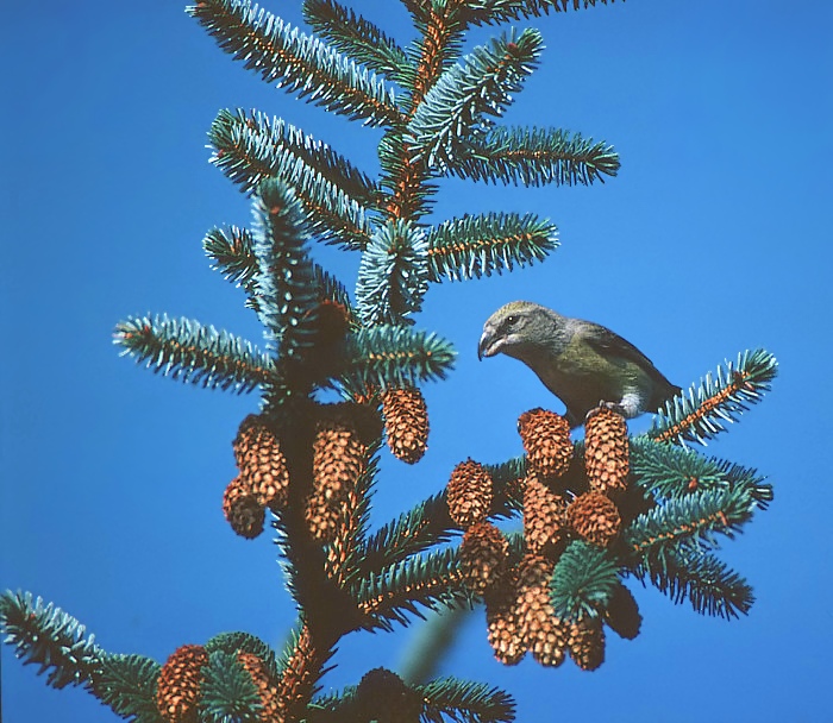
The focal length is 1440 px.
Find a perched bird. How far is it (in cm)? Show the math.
Position in the image: (577, 360)
Edge pixels: (487, 320), (668, 398)
Size in pixels = sqrt((668 - 487)^2 + (398 - 320)^2) = 197 px
Physical size: about 13.5 cm
Depth = focal length * physical size / size in pixels = 1440 * 13.5 / 197 = 98.7 cm
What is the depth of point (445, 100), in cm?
66.1
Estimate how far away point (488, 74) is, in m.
0.643
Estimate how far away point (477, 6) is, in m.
0.732
